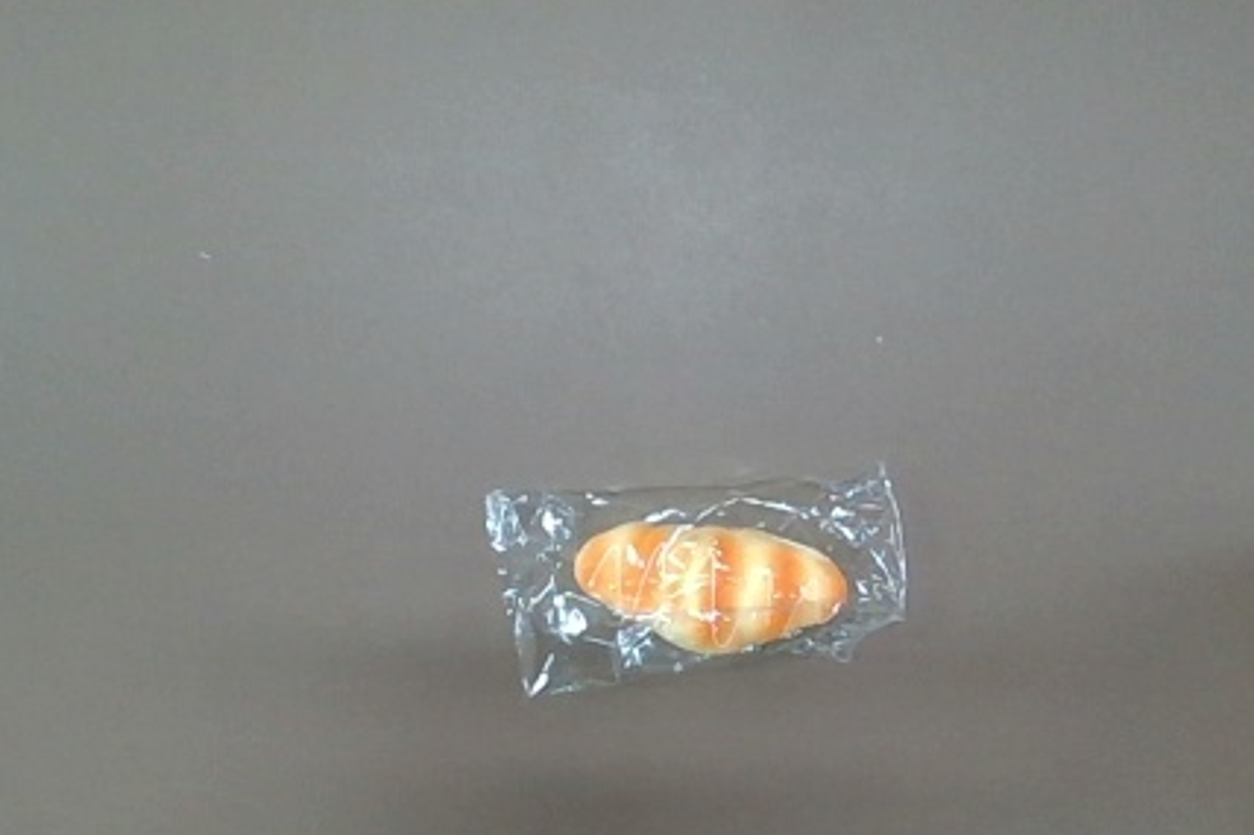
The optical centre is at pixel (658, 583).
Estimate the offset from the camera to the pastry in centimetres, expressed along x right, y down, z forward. (2.2, 0.0, 58.5)
